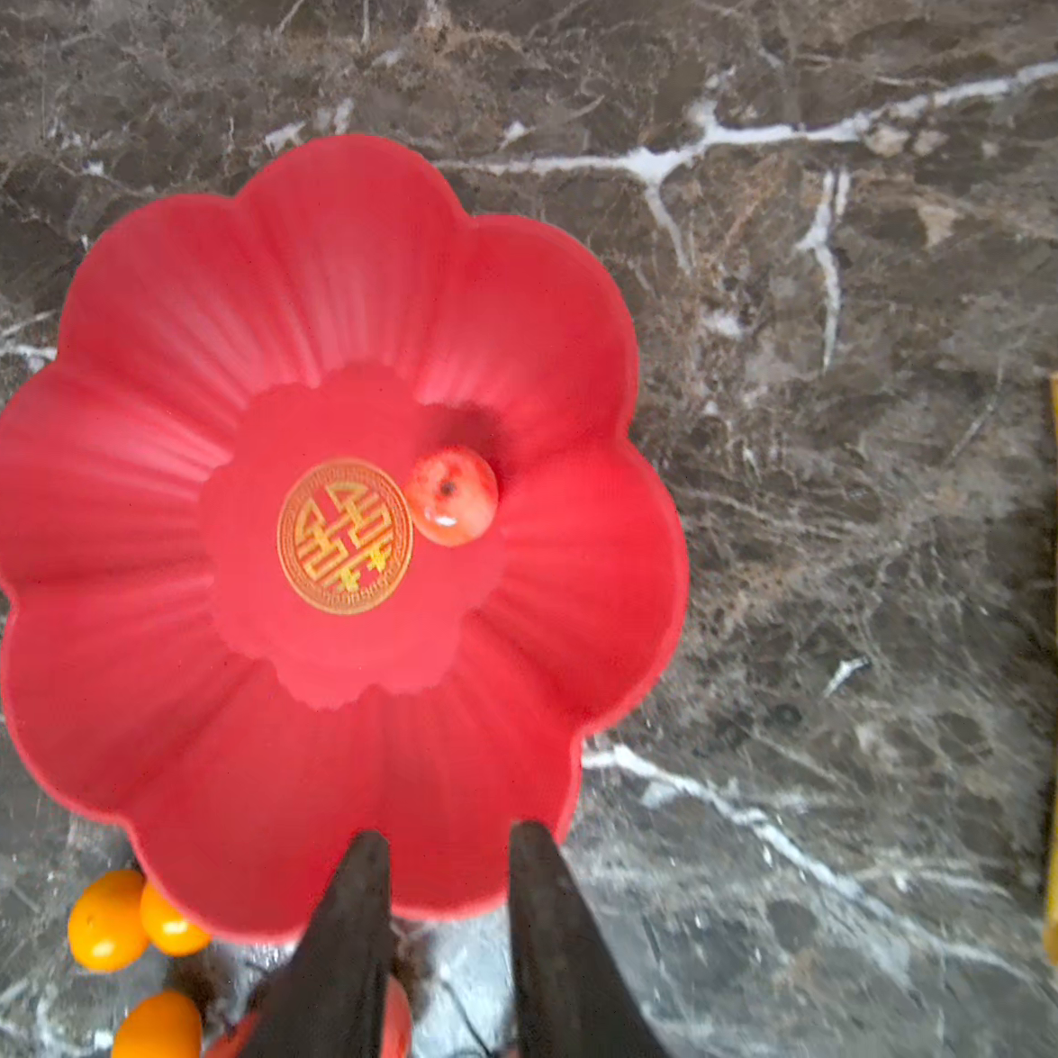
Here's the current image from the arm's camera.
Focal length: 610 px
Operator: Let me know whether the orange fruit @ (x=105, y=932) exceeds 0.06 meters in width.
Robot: No
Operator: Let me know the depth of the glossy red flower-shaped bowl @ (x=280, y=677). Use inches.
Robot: 10.1 inches
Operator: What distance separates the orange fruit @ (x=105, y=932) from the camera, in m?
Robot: 0.235 meters
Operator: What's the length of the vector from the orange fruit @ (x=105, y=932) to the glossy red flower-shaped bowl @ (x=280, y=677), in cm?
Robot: 11.0 centimeters
